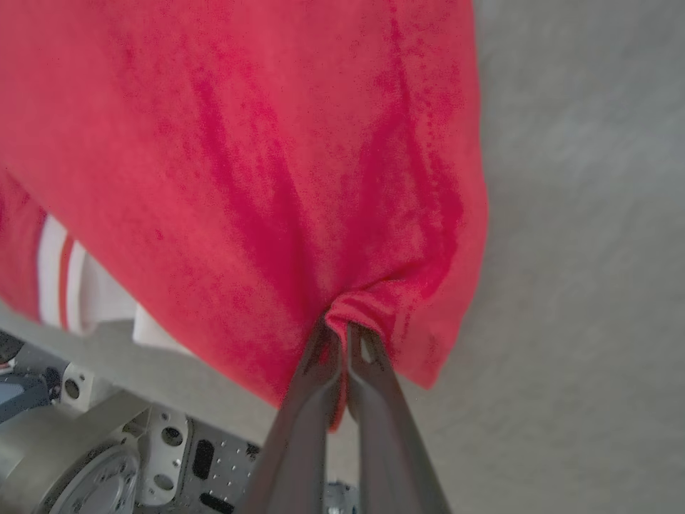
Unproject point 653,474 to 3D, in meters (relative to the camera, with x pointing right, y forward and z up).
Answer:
(0.101, 0.111, -0.071)

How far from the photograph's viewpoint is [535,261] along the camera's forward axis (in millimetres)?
101

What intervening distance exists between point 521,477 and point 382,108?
0.130 m

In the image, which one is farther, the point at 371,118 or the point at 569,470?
the point at 569,470

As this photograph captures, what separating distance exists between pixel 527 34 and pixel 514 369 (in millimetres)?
95

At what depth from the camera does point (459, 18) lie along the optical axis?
0.084 metres

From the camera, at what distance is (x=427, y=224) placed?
9.4 cm

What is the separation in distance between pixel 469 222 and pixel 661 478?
110mm

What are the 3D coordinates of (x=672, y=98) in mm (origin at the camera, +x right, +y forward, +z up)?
(81, 84, 39)

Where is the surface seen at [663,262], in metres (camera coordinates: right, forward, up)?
(0.087, 0.095, -0.001)

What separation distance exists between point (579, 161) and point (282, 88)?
7.8cm

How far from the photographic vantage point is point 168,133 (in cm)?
9.3

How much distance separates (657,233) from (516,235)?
36 mm

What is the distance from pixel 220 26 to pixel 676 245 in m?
0.133

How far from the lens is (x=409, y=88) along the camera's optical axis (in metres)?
0.086

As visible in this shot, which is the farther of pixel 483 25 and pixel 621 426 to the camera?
pixel 621 426

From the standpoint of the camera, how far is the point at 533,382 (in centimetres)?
11.2

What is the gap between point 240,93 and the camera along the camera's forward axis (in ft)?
0.298

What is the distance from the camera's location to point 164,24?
0.090 metres

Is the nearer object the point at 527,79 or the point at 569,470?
the point at 527,79

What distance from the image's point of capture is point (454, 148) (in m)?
0.087
